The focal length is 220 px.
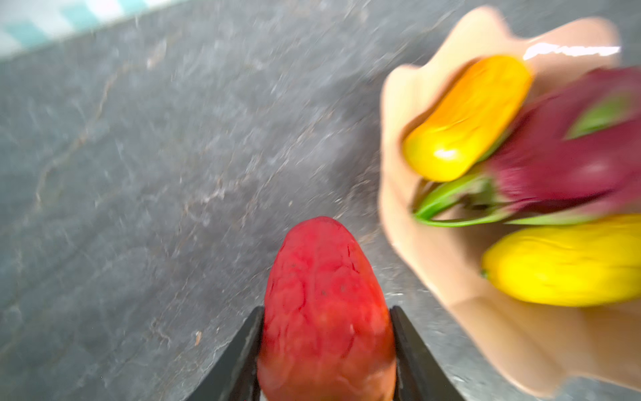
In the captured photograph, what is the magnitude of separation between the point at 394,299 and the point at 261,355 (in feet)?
0.430

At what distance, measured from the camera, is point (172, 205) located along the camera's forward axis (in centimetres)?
20.2

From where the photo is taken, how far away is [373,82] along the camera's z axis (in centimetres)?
24.3

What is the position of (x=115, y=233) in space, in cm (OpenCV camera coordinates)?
(-18.2, 3.1, 19.4)

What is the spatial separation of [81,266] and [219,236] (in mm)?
113

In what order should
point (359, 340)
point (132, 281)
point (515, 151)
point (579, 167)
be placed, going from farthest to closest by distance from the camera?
point (132, 281) > point (515, 151) > point (579, 167) > point (359, 340)

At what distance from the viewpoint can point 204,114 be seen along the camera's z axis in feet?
0.748

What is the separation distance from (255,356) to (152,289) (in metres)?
0.155

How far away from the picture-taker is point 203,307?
0.179m

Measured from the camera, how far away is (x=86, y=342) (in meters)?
0.171

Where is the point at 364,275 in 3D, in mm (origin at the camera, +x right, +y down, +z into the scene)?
(17, 33, 96)

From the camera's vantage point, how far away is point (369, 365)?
74 millimetres

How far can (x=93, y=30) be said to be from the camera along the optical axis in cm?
25.4

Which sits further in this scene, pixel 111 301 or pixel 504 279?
pixel 111 301

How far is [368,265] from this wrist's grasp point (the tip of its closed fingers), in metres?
0.032

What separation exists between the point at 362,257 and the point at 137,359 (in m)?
0.193

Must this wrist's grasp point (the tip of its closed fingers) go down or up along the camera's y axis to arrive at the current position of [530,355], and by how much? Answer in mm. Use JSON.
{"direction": "down", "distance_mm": 33}

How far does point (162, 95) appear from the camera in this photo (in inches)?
9.17

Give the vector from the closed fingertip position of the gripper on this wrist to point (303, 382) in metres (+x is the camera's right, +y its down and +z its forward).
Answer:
(-0.006, 0.006, -0.021)

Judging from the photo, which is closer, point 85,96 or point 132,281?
point 132,281

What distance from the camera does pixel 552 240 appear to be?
0.142 m

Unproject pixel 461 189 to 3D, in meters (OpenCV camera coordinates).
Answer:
(0.106, -0.003, 0.173)

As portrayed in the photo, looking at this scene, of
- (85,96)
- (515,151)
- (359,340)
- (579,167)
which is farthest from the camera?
(85,96)

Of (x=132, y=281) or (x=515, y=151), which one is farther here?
(x=132, y=281)

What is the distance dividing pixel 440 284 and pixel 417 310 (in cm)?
5.2

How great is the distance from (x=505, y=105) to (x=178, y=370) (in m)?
0.304

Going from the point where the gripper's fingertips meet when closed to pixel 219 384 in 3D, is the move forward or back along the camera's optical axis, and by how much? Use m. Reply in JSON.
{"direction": "back", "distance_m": 0.036}
